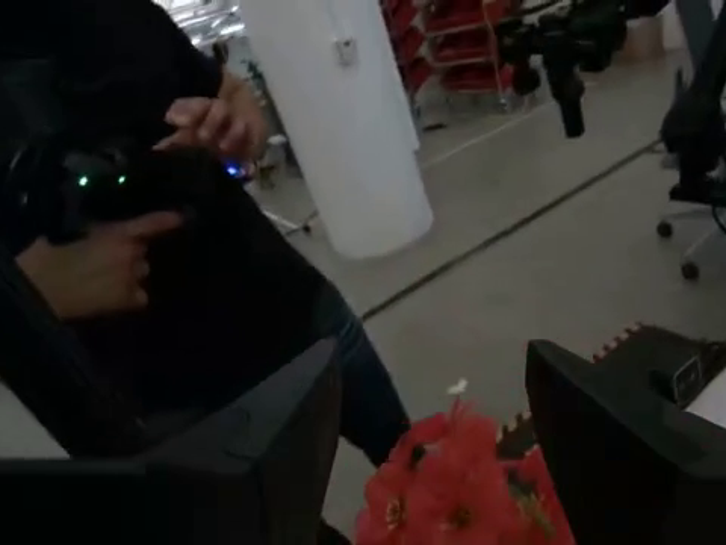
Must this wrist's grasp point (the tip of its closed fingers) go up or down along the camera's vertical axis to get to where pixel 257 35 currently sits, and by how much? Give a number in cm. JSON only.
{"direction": "up", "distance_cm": 116.2}

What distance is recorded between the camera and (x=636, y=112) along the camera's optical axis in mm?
3745

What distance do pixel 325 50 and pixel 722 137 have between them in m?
1.964

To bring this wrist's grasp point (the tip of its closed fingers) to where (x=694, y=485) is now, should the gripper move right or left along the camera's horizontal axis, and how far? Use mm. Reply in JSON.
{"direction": "right", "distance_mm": 22}

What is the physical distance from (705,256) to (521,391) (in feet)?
3.551

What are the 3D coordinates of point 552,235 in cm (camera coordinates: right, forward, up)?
(102.8, 260.4, 20.0)

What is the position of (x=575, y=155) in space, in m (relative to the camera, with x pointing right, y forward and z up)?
(1.521, 3.430, 0.838)

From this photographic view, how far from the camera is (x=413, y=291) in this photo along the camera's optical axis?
2.603 m

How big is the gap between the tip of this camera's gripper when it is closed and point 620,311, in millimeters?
2075

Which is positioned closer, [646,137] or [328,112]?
[328,112]

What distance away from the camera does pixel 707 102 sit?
2.463ft

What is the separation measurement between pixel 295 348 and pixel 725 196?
748mm

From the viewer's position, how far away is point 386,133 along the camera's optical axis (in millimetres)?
2697

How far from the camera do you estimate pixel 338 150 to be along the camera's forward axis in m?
2.676

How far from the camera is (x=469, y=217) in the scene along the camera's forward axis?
313.3 cm

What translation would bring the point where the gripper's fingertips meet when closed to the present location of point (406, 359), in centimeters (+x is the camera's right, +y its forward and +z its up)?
(17.1, 199.7, -35.5)

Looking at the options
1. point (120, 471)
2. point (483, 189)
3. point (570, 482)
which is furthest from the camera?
point (483, 189)

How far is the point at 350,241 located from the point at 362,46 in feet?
3.612

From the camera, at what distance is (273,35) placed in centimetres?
236.9

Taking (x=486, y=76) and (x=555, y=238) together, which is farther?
(x=486, y=76)

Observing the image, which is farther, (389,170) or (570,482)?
(389,170)

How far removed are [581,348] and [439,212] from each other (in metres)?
1.732

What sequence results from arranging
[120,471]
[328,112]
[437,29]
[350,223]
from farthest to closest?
[437,29]
[350,223]
[328,112]
[120,471]

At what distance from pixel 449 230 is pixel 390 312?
2.728ft

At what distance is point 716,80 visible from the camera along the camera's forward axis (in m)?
0.736

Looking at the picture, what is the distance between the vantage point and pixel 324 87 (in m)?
2.475

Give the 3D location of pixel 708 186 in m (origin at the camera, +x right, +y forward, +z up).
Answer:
(0.596, 0.809, 0.147)
